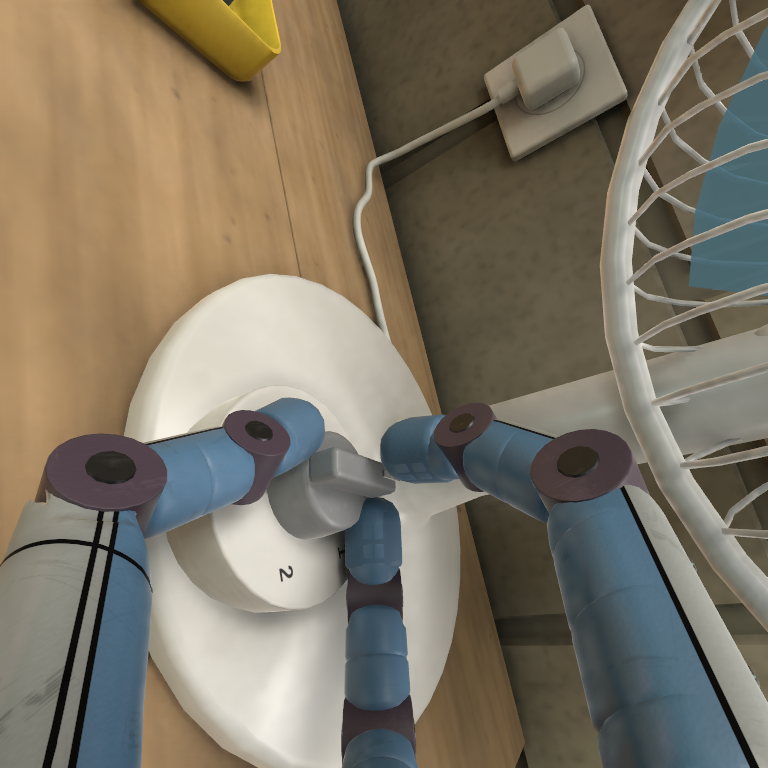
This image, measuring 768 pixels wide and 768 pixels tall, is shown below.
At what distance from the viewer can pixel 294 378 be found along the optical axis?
0.169m

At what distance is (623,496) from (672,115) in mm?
339

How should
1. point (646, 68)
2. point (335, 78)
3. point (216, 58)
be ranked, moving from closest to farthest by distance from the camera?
point (216, 58), point (646, 68), point (335, 78)

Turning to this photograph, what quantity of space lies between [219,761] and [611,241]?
0.615 ft

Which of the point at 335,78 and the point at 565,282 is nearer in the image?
the point at 565,282

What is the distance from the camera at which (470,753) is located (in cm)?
23.7

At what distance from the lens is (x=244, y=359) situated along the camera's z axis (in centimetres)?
15.7

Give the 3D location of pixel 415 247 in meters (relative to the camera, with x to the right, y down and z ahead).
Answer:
(0.028, -0.122, 0.389)

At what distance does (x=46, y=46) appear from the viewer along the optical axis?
0.153m

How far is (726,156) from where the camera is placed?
3.41 inches

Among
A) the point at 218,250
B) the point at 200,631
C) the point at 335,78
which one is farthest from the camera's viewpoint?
the point at 335,78

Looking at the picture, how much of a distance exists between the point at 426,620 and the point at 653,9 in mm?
421

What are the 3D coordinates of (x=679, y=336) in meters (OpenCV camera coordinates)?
(0.190, -0.031, 0.281)

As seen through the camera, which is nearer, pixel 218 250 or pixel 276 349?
pixel 276 349

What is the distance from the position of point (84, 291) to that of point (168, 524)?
0.097 meters

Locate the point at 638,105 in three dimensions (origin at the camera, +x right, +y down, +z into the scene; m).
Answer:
(0.070, -0.077, 0.120)

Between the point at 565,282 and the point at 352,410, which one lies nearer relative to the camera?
the point at 352,410

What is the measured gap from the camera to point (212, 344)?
0.498 feet

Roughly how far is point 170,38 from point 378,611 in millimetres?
267

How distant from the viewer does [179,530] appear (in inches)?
4.57

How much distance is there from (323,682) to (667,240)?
0.323 metres

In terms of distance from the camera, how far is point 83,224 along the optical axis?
0.472ft

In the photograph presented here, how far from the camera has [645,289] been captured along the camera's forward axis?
29.2cm
